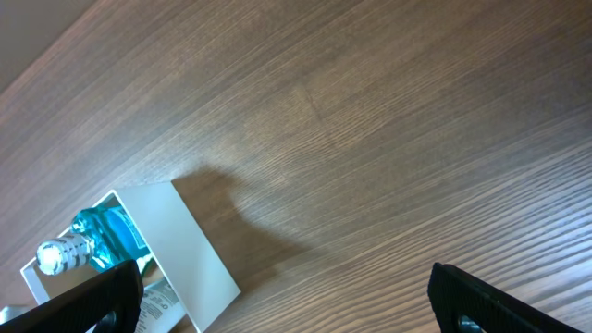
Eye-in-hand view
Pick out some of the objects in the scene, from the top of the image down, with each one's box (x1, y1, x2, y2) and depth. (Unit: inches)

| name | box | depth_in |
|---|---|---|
| white box | [21, 182, 240, 332] | 14.1 |
| blue liquid bottle | [37, 205, 150, 275] | 12.0 |
| white bottle | [135, 278, 185, 333] | 12.7 |

